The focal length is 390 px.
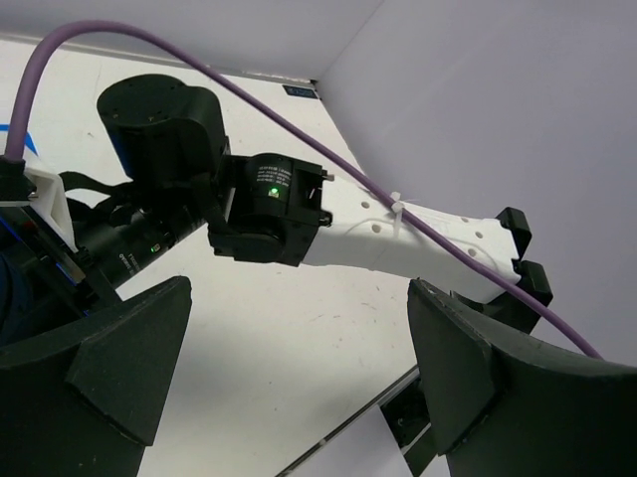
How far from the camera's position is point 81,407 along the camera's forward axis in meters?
0.081

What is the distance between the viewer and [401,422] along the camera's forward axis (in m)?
0.637

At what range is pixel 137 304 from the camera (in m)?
0.111

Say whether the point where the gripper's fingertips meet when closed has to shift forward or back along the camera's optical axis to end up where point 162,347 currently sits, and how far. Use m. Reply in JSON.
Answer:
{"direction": "back", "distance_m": 0.026}

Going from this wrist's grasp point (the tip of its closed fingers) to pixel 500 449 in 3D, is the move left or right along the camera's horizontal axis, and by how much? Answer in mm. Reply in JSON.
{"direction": "right", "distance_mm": 43}

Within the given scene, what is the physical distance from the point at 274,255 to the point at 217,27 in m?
0.638

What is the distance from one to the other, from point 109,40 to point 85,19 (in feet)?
0.164

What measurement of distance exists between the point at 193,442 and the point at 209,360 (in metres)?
0.098

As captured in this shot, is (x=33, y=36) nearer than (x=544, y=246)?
Yes

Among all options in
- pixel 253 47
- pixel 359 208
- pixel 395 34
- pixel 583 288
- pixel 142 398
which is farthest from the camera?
pixel 395 34

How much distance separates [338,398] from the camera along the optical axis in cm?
59.5

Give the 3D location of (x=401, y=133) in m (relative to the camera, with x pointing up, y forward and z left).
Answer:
(0.262, 0.937, -0.218)

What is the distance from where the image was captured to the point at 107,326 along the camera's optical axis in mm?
94

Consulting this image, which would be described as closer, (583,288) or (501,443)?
(501,443)

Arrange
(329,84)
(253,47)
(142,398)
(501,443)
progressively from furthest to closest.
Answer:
(329,84) → (253,47) → (142,398) → (501,443)

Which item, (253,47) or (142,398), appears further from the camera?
(253,47)

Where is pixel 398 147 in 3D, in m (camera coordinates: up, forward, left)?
(0.231, 0.949, -0.213)

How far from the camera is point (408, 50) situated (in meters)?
0.891

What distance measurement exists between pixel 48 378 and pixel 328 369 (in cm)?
57.2

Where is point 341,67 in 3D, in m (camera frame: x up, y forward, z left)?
(0.460, 1.019, -0.081)

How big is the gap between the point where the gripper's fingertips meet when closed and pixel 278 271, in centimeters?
50.1

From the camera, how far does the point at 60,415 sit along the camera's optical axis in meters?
0.074

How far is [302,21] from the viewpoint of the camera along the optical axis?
84.4 cm

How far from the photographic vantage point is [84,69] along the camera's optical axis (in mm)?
613

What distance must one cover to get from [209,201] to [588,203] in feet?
2.395

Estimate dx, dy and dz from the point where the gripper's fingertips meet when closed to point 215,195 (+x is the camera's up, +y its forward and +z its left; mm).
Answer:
(49, 122, 61)

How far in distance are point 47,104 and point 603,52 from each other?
2.913 ft
